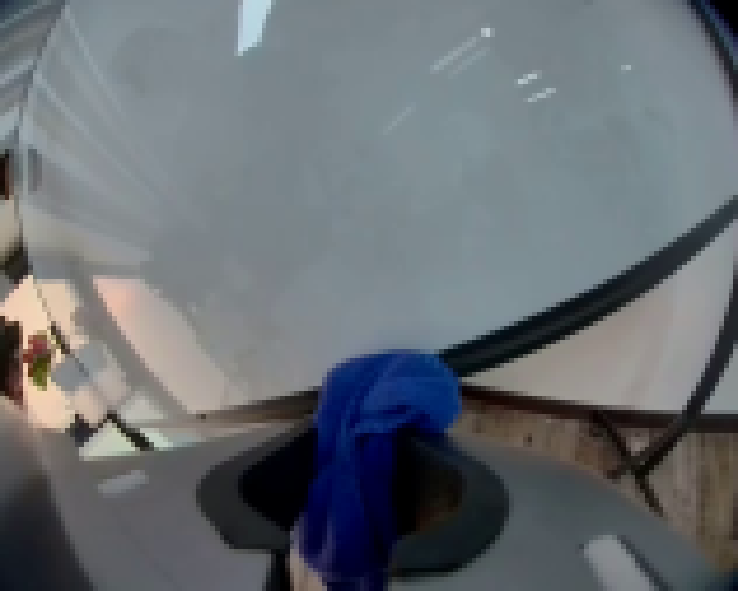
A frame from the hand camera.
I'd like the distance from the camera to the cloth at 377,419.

7.6 cm.

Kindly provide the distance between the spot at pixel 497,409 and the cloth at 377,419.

105.0 cm.

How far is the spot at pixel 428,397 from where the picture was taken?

7.9 cm.

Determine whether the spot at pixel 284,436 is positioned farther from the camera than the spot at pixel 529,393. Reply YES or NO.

NO.

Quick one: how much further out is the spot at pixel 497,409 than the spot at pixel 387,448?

72.9 cm.

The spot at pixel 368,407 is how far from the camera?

8.2 cm.

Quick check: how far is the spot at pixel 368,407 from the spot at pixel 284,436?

3.9 cm.

